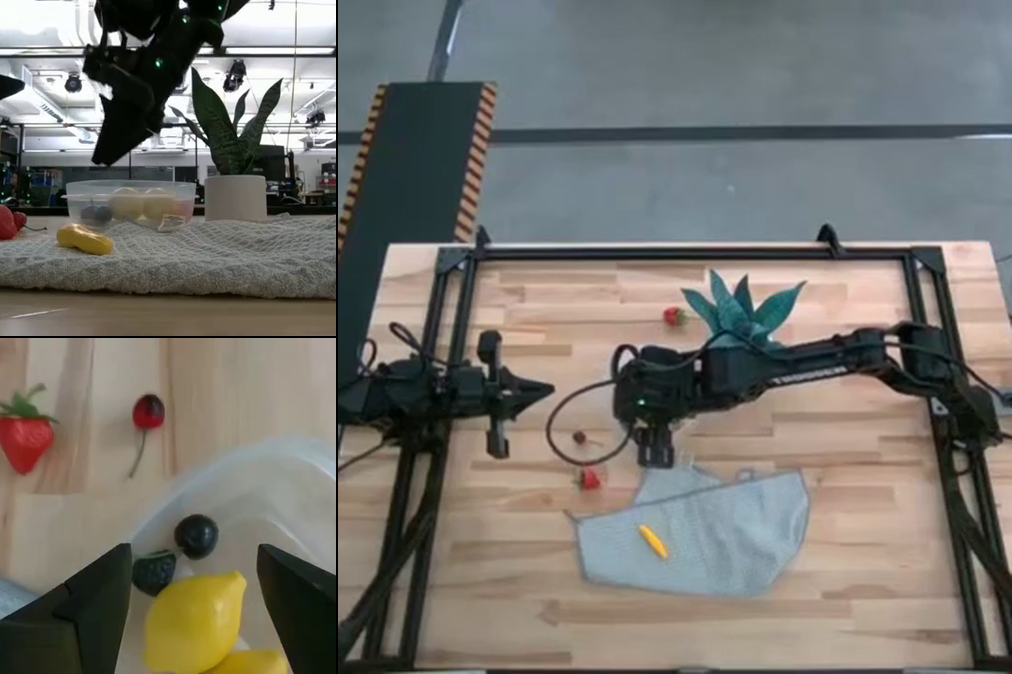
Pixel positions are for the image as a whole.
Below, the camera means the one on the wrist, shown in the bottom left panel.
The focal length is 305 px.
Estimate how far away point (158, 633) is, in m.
0.140
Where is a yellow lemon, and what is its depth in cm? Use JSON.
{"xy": [194, 623], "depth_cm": 13.6}
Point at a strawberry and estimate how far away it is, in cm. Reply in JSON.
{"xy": [23, 433], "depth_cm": 16.8}
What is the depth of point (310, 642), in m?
0.075
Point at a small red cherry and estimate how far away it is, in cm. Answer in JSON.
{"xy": [147, 411], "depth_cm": 18.8}
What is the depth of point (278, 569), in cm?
9.1
